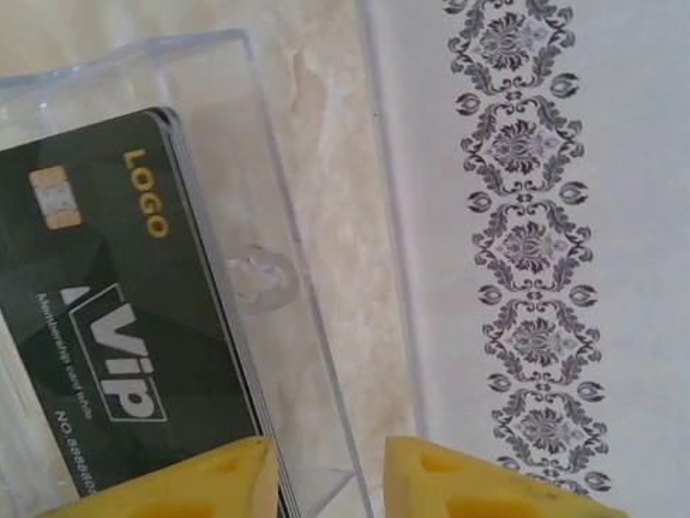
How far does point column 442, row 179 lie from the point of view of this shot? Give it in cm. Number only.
35.1
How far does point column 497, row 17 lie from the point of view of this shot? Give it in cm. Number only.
31.1
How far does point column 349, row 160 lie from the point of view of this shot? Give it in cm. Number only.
30.3
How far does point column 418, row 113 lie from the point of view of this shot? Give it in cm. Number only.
34.4
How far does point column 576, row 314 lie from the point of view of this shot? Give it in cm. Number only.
32.7
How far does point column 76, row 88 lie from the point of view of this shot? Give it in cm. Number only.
17.6
